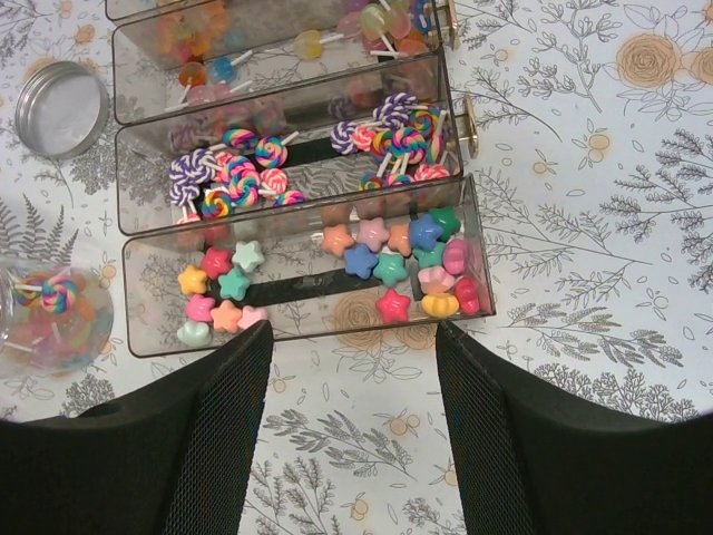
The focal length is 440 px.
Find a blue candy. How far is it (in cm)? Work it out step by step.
Pixel: (360, 259)
Endpoints: (347, 249), (370, 273)
Apparent size = sqrt((370 - 347)**2 + (273 - 249)**2) = 33 px
Physical size ~ 2.3 cm
Depth = focal length * physical size / apparent size = 440 * 2.3 / 33 = 30.7 cm
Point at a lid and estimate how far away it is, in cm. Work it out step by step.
Pixel: (62, 103)
Endpoints: (40, 153), (83, 67)
Apparent size = sqrt((83 - 40)**2 + (153 - 67)**2) = 96 px
Physical size ~ 8.6 cm
Depth = focal length * physical size / apparent size = 440 * 8.6 / 96 = 39.4 cm
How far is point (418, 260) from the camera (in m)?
0.298
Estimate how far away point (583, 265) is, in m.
0.288
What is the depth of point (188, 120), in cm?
29.9
